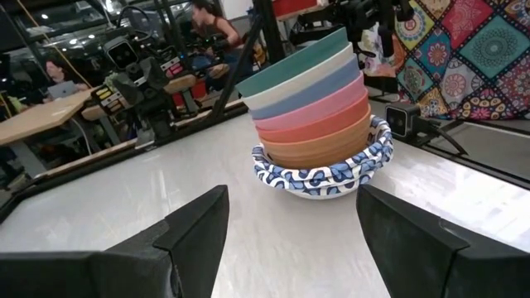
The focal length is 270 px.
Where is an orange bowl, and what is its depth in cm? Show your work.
Pixel: (317, 152)
Edges: (271, 158), (368, 129)
Size in pixels = sqrt((368 - 271)^2 + (158 - 129)^2) = 101 px
True size: about 13.1 cm
Depth = focal length * true size / size in pixels = 270 * 13.1 / 101 = 35.0 cm
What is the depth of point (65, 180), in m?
0.693
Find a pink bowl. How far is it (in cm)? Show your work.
Pixel: (337, 100)
Edges: (263, 129), (363, 87)
Size in pixels = sqrt((363 - 263)^2 + (129 - 87)^2) = 108 px
True size: about 13.2 cm
Depth = focal length * true size / size in pixels = 270 * 13.2 / 108 = 33.0 cm
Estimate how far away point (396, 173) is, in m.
0.378
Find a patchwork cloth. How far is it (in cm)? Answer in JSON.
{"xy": [462, 75], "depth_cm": 208.2}
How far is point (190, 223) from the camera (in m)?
0.073
